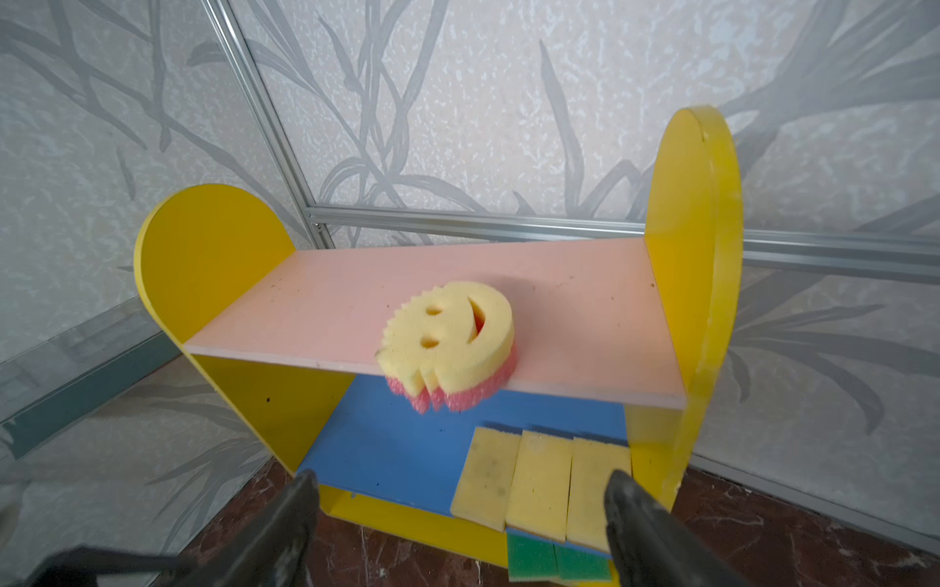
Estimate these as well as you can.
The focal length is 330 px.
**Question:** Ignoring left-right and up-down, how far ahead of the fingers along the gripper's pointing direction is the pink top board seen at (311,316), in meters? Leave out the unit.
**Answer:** 0.264

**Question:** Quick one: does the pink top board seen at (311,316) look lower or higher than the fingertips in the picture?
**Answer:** higher

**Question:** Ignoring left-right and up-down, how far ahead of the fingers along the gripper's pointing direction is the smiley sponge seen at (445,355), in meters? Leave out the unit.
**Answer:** 0.124

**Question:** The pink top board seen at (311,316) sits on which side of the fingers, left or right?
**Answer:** left

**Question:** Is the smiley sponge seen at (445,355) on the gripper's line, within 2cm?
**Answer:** no

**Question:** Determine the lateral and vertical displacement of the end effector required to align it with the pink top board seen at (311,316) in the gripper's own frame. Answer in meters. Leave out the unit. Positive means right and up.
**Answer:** -0.161, -0.100

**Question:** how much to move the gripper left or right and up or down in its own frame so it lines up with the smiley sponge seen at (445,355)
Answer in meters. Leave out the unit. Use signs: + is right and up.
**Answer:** -0.006, -0.049

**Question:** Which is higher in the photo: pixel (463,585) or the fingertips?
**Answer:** the fingertips

